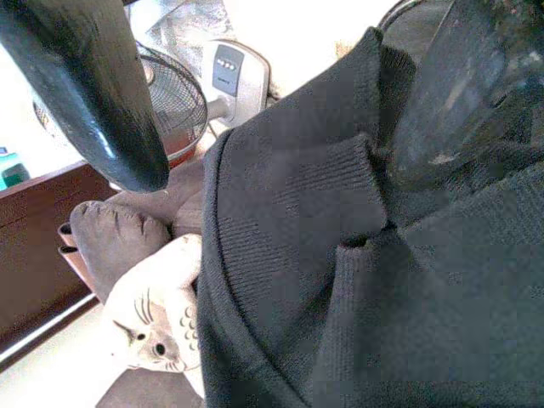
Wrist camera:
Please tell me the depth of the fan at column 174, row 105 as seen from the camera. Answer in a sentence.
It's roughly 651 mm from the lens.
distance from camera to the dark garment at column 340, row 256? Tell me briefly.
Around 97 mm.
How far back from the lens is the spot at pixel column 279, row 165? Answer in a sentence.
It's about 107 mm away.
Which object, the spot at pixel column 473, row 366 or the spot at pixel column 286, row 42, has more distance to the camera? Answer in a sentence.
The spot at pixel column 286, row 42 sits farther back.
